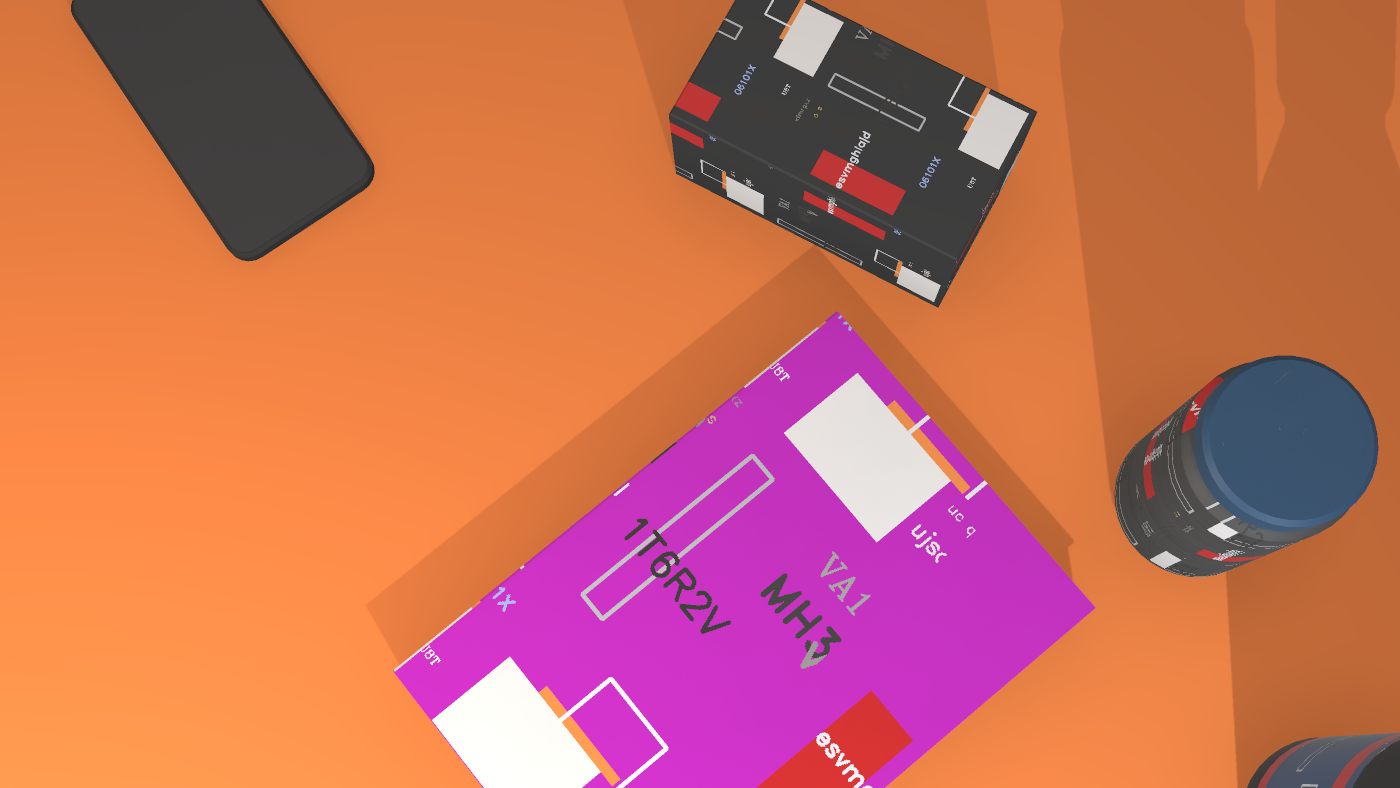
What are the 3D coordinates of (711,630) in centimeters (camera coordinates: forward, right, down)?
(68.0, 0.4, 9.2)

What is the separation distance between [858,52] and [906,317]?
115 mm

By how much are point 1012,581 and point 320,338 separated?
30.3cm

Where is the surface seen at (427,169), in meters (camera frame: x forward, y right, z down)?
(0.749, -0.117, -0.096)

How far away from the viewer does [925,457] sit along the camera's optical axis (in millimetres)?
692

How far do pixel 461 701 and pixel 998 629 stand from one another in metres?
0.210

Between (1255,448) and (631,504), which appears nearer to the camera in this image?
(1255,448)

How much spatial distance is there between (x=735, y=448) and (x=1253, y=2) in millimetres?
301

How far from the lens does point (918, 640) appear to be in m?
0.677

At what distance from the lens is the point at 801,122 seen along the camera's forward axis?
0.674 m

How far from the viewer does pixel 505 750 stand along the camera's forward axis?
67.2cm

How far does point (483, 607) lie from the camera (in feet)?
2.244

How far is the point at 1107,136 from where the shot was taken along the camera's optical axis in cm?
74.3

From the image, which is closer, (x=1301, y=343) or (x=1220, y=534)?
(x=1220, y=534)

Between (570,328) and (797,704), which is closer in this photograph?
(797,704)

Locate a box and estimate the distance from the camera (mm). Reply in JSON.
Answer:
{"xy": [847, 140], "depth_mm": 672}

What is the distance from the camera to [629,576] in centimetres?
68.5

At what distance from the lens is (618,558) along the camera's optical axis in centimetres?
68.7
